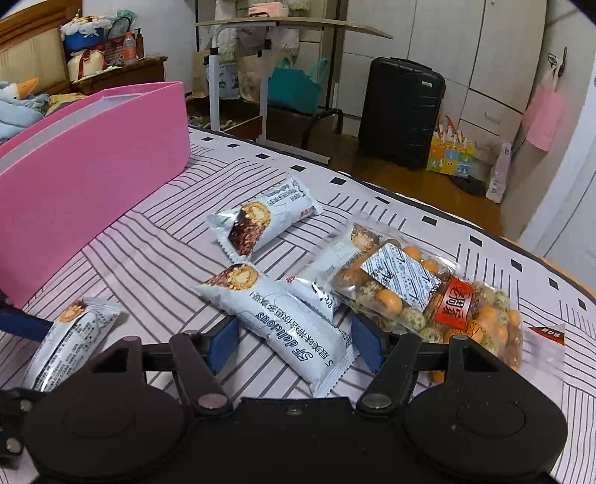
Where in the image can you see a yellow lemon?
I don't see a yellow lemon.
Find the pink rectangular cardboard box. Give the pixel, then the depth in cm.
[93, 193], 20 centimeters
